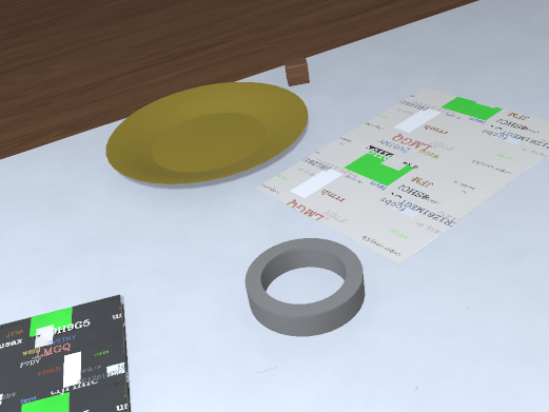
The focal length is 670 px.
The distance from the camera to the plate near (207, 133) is 891 mm.
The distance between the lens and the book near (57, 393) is 536 mm.
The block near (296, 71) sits 967 mm from the camera.
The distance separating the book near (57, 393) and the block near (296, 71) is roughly 591 mm.
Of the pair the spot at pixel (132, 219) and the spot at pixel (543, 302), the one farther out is the spot at pixel (132, 219).
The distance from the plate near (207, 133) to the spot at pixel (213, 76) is 1922 mm.
